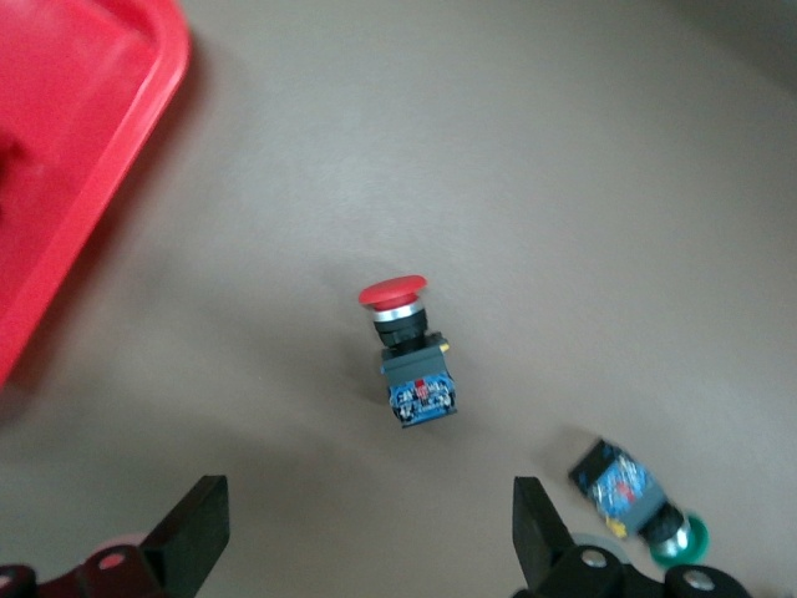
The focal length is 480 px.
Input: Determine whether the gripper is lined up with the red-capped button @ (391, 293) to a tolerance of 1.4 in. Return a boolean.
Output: false
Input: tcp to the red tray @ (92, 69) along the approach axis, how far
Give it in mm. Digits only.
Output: 108
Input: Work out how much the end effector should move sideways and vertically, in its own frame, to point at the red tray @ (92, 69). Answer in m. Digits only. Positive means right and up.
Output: (-0.156, 0.180)
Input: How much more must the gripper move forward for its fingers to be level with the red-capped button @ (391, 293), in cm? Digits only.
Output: 9.3
